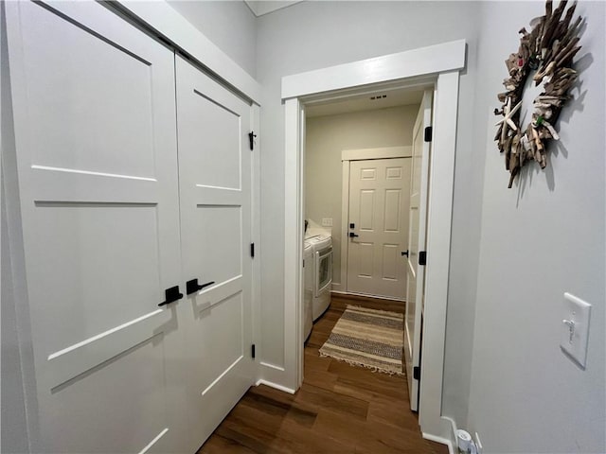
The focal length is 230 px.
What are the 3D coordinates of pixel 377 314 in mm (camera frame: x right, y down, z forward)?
(956, 1126, 2986)

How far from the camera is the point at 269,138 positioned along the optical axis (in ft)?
5.52

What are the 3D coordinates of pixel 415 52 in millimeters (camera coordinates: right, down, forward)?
(618, -962, 1278)

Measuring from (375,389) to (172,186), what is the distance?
1978 mm

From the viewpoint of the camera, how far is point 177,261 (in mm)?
1134

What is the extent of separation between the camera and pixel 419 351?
4.88 feet

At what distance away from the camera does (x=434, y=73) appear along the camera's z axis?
4.14ft

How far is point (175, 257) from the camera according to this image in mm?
1123

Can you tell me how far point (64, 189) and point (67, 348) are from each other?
0.52 meters

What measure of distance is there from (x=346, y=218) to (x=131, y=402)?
315 centimetres

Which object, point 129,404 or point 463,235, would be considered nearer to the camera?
point 129,404

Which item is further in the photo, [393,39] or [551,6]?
[393,39]

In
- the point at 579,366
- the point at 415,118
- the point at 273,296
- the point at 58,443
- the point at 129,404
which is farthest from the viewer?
the point at 415,118

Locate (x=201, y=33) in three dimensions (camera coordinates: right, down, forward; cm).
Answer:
(-52, -99, 119)

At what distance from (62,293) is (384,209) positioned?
3.39 metres

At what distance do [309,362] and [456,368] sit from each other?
46.9 inches

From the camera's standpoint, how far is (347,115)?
3.46 m

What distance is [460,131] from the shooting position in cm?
125

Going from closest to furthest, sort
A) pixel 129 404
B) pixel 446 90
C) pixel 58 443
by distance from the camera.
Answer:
1. pixel 58 443
2. pixel 129 404
3. pixel 446 90

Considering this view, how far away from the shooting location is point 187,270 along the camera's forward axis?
1194mm

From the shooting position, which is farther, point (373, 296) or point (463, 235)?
point (373, 296)

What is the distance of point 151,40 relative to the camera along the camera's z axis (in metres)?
0.98

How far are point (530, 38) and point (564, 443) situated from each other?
3.43 ft
